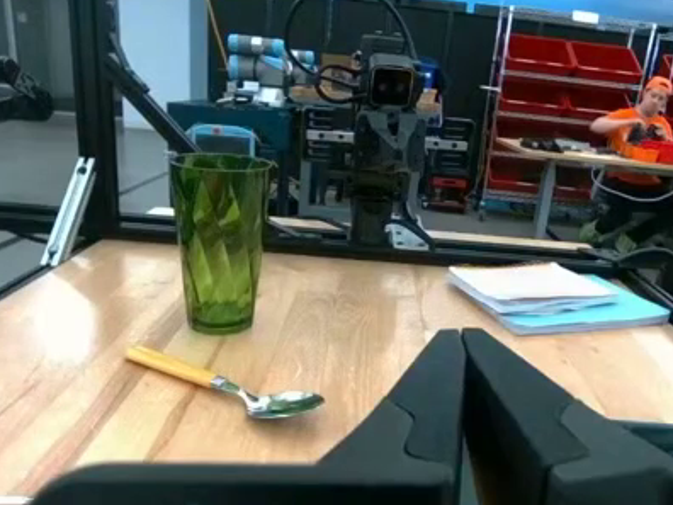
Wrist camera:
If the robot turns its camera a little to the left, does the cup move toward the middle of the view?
yes
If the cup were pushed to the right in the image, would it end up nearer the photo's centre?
yes
